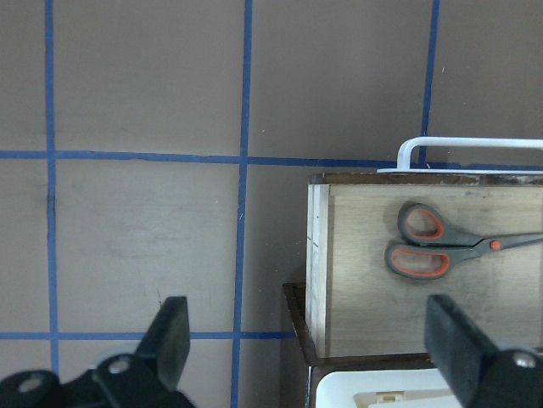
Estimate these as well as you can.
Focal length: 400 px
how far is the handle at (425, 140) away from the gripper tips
roughly 264 millimeters
